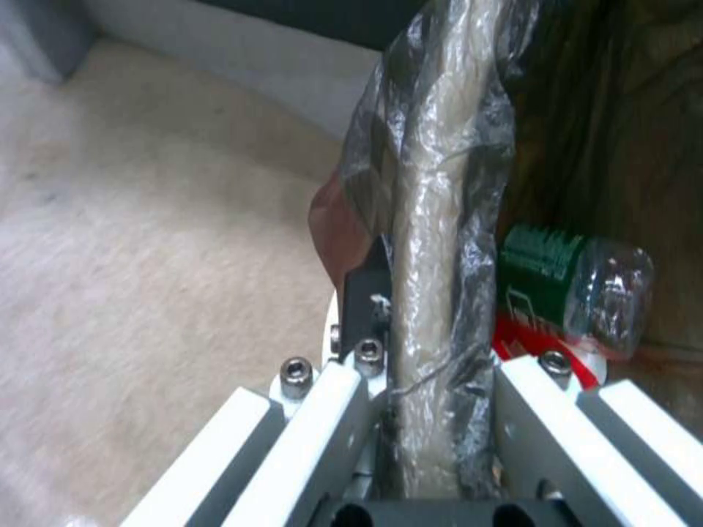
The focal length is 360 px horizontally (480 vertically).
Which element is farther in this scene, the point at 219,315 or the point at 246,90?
the point at 246,90

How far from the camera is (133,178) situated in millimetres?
537

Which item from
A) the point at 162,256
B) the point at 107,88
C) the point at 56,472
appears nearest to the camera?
the point at 56,472

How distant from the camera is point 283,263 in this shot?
19.40 inches

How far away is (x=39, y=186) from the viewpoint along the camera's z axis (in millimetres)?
527

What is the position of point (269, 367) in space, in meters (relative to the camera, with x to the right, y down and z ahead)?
(-0.098, 0.093, 0.442)

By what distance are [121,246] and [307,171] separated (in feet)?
0.898

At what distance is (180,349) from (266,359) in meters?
0.110

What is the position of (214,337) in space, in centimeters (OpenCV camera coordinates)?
(-17.1, 6.7, 45.4)

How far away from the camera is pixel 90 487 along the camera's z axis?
1.287ft

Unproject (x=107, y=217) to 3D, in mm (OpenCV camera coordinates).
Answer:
(-349, -55, 512)

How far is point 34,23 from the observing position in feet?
1.715

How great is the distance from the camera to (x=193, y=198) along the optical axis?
52.6 centimetres

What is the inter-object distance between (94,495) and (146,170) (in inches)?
13.31

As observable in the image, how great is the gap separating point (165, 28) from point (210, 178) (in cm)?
19.9

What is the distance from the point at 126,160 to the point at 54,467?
328 millimetres

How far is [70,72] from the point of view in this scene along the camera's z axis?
1.936 feet

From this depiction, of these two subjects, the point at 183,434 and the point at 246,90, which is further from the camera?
the point at 246,90

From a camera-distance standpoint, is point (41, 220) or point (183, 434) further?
point (41, 220)

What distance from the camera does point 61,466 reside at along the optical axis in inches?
15.72

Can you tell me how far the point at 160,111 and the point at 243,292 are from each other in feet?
0.974

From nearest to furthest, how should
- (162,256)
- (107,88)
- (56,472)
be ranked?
1. (56,472)
2. (162,256)
3. (107,88)

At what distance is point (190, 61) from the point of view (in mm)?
598
